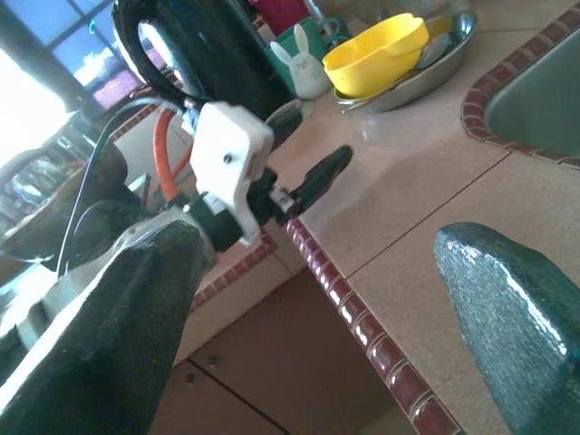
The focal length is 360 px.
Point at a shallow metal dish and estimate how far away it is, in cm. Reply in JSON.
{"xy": [458, 24], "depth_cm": 36.4}
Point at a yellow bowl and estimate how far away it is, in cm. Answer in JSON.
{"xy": [363, 67], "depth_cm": 36.1}
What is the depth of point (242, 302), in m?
0.541
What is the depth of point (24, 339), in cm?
22.6
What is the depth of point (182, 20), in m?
0.516
